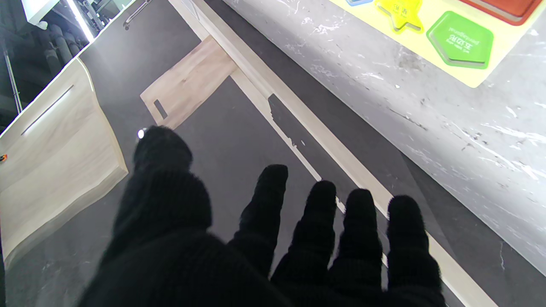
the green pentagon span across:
4.6 centimetres
